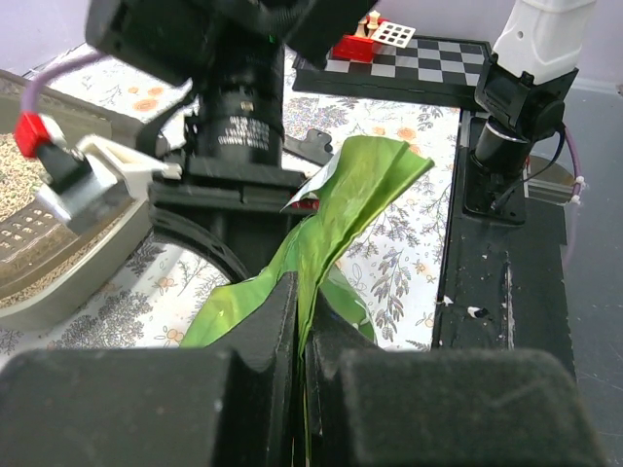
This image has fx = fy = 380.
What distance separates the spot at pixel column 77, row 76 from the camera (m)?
0.651 m
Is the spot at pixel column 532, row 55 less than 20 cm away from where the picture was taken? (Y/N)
N
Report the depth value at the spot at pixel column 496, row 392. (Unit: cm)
3.2 cm
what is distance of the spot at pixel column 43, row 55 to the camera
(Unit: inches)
27.6 in
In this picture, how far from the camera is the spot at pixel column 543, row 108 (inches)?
15.3 in
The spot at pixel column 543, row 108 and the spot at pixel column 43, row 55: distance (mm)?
822 mm
